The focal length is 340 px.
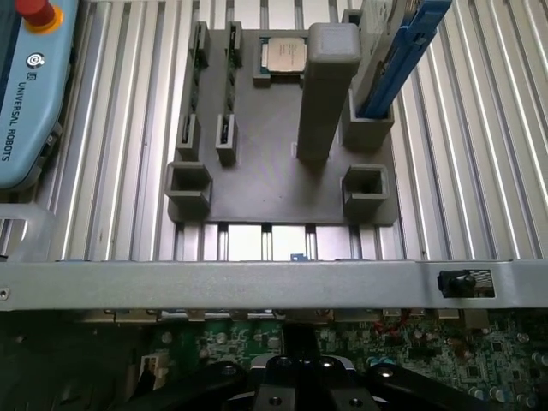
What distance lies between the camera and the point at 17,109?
0.302 meters

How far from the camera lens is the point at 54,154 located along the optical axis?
328 mm

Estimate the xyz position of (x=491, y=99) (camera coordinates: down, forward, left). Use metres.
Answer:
(-0.116, 0.351, -0.230)

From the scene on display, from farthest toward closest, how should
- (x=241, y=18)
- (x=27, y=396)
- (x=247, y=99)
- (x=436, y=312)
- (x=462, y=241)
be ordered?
1. (x=241, y=18)
2. (x=247, y=99)
3. (x=462, y=241)
4. (x=436, y=312)
5. (x=27, y=396)

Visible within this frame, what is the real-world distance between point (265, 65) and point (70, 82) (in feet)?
0.680

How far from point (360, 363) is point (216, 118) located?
25.1cm

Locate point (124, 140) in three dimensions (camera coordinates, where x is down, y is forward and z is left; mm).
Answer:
(-69, 335, 149)

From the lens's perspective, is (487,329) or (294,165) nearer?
(487,329)

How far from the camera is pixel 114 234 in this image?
0.994 feet

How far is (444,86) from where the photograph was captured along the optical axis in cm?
35.6

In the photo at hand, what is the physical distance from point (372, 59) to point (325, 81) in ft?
0.263

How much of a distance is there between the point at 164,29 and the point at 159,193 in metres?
0.201

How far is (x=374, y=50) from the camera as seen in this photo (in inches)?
10.27

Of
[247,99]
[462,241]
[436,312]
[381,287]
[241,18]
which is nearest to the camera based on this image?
[381,287]

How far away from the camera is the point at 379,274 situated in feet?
0.393

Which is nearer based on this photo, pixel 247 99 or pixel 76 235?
pixel 76 235

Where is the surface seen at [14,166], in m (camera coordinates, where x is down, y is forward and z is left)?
(-0.037, 0.285, 0.222)

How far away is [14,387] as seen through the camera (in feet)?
0.436

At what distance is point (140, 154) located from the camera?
0.330 m

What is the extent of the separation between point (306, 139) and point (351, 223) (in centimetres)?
8.4

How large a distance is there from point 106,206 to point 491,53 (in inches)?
17.17

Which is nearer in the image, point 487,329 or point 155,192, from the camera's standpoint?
point 487,329

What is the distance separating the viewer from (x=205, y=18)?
384 mm
